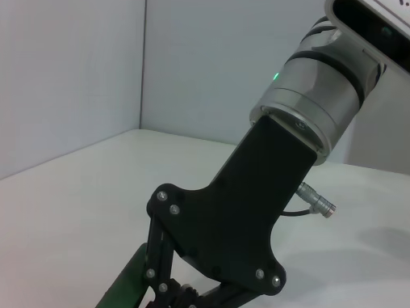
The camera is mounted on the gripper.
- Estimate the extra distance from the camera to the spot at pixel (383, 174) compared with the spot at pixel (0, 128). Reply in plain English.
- In this image, the spot at pixel (383, 174) is behind the spot at pixel (0, 128) by roughly 0.22 m.
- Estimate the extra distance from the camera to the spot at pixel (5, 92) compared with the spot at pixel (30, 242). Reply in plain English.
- In this image, the spot at pixel (5, 92) is behind the spot at pixel (30, 242) by roughly 0.12 m.
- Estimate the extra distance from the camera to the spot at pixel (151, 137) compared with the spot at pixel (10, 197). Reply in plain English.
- In this image, the spot at pixel (151, 137) is behind the spot at pixel (10, 197) by roughly 0.34 m.
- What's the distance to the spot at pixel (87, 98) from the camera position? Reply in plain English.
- The range from the camera to the spot at pixel (87, 98) is 0.76 m.
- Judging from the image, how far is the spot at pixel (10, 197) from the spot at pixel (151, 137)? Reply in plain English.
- A straight line from the spot at pixel (10, 197) to the spot at pixel (151, 137) would be 0.37 m long.
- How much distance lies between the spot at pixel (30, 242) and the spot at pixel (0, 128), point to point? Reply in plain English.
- From the spot at pixel (30, 242) to the spot at pixel (0, 128) it is 0.18 m.
